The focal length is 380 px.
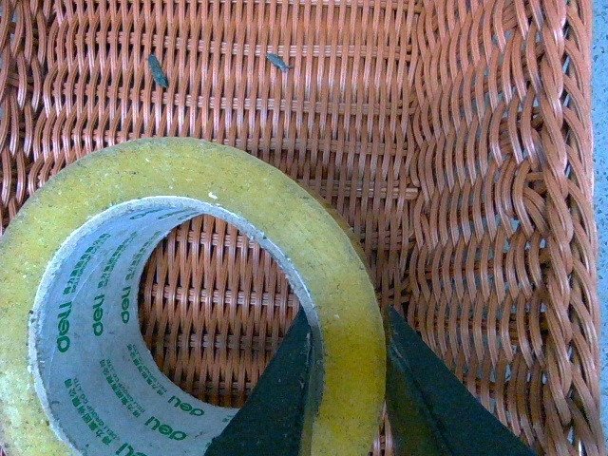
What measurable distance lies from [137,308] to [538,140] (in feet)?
0.515

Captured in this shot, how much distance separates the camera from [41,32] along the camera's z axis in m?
0.163

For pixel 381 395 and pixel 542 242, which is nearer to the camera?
pixel 381 395

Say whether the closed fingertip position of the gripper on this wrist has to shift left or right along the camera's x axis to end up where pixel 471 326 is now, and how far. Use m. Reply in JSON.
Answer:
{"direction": "right", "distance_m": 0.051}

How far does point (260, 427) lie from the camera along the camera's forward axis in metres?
0.061

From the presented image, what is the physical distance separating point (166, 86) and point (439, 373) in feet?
0.501

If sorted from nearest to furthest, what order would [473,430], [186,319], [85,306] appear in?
[473,430], [85,306], [186,319]

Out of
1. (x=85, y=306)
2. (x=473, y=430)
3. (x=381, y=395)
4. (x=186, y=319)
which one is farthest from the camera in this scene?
(x=186, y=319)

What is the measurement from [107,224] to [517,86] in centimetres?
13.3

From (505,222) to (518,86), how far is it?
0.046m

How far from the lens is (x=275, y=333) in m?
0.154

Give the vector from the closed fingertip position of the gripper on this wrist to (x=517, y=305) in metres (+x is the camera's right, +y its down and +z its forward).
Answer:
(0.059, 0.000, 0.018)

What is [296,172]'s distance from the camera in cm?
16.0

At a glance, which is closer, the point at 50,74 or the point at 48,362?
the point at 48,362

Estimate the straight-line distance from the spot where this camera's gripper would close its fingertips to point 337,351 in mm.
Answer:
15

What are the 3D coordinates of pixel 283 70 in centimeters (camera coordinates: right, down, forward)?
(-0.9, -7.1, 16.5)

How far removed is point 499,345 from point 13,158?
0.200 m

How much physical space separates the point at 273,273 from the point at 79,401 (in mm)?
79

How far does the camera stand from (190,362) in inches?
6.01

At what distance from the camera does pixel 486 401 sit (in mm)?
124

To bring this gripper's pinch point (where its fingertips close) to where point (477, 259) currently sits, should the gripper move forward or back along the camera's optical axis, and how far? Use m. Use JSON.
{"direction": "forward", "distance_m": 0.033}

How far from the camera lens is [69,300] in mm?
102

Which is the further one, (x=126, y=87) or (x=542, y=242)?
(x=126, y=87)

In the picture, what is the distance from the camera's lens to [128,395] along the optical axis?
121 mm

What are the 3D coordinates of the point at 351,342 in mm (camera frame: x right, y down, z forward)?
(11, 25, 87)

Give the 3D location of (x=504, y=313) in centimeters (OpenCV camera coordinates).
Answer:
(6.5, 2.6, 12.2)

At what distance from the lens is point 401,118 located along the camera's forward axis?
6.61 inches
